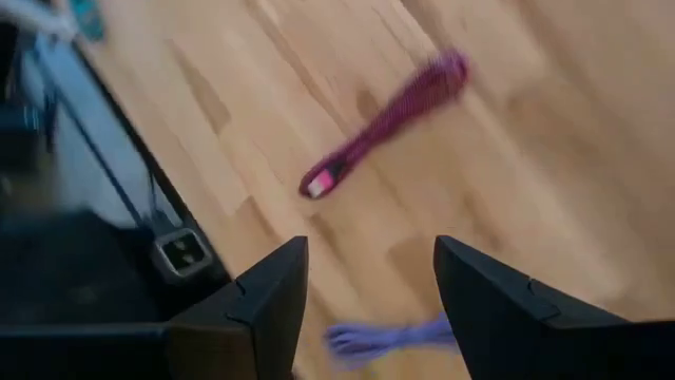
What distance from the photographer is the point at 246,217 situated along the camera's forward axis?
1.183ft

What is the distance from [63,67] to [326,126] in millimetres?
413

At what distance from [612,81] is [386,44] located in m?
0.143

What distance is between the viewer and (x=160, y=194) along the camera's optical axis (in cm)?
41.1

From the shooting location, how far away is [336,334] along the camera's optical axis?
327mm

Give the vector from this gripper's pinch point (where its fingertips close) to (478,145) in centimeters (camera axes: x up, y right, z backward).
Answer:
(5.0, 8.3, -12.9)

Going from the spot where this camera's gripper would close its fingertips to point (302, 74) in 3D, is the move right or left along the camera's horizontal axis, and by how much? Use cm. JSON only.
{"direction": "left", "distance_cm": 4.6}

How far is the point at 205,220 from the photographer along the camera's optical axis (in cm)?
39.2

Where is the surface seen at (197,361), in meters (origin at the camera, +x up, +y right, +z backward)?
(-0.021, -0.018, -0.041)

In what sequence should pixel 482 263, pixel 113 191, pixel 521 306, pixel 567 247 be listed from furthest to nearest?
pixel 113 191, pixel 567 247, pixel 482 263, pixel 521 306

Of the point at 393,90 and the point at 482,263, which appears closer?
the point at 482,263

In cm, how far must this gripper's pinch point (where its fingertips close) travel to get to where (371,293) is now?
21.5

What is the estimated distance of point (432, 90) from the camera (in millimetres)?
233

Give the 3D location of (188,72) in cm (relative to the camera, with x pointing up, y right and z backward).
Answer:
(12.2, -16.2, -35.2)

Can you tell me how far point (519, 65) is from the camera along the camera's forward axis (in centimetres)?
21.6

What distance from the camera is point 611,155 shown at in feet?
0.673

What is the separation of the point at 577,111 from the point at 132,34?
43.6 centimetres

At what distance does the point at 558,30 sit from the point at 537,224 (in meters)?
0.123

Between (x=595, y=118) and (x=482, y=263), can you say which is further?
(x=595, y=118)

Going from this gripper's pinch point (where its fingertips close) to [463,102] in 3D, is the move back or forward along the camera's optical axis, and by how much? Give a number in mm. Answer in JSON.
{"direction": "forward", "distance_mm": 127}

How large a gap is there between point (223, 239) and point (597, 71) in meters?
0.363

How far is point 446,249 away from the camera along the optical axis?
94 millimetres

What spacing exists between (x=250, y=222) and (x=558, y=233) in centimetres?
27.6

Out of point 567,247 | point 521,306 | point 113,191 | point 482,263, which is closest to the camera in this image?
point 521,306

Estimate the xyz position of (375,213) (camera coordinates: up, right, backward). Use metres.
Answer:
(-0.020, 0.027, -0.288)

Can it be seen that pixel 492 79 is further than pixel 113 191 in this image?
No

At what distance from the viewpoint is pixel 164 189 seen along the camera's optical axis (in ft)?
1.354
